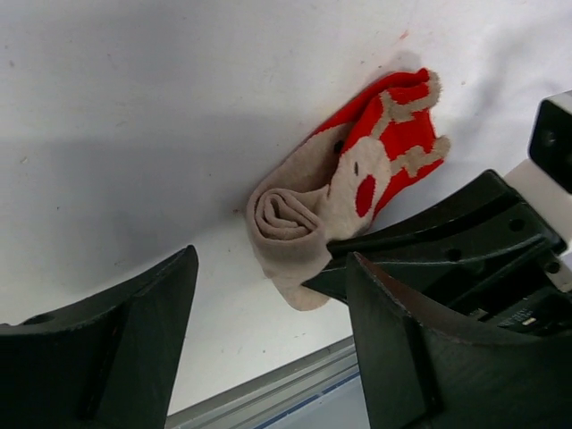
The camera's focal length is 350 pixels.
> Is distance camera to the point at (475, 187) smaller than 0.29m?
Yes
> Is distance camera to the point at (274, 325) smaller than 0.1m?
No
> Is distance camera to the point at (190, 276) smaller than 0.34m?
Yes
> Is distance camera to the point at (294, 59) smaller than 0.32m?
Yes
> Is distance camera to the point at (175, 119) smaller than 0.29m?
Yes
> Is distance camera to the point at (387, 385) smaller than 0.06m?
No
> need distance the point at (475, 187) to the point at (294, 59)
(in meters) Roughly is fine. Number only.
0.13
